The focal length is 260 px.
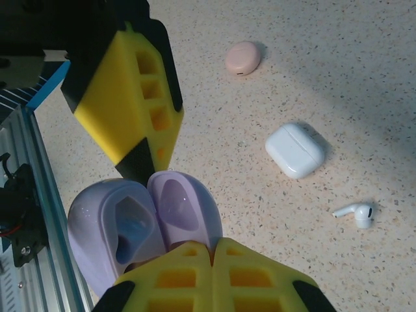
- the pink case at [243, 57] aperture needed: 1.9 inches.
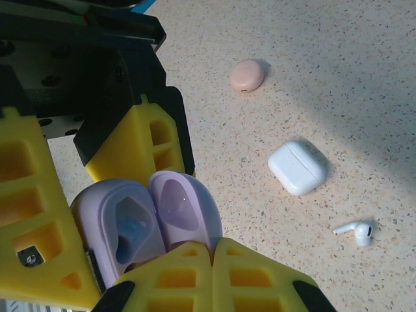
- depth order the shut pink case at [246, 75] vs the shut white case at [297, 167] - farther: The shut pink case.
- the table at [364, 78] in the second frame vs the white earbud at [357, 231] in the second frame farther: The table.
